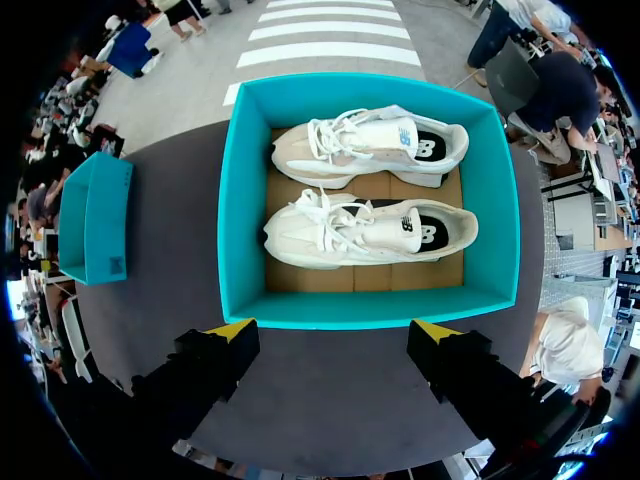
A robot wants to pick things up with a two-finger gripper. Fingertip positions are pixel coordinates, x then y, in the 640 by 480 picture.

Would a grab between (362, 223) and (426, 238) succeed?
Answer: No

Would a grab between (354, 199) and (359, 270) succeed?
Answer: Yes

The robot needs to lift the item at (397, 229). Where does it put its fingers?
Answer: [[393, 196], [398, 266]]

